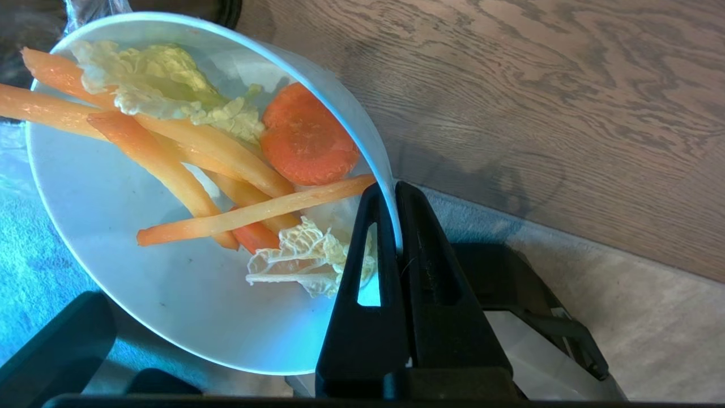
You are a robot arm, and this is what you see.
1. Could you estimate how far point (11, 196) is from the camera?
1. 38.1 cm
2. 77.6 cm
2. 77.6 cm
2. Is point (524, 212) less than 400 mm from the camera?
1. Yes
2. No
2. No
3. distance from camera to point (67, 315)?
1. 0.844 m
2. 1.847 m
1. 0.844 m
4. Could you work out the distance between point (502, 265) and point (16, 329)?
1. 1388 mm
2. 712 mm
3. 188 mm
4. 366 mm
1. 1388 mm
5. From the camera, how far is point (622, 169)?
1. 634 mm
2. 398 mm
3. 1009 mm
1. 634 mm
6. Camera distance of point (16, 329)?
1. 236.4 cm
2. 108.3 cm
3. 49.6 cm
2. 108.3 cm
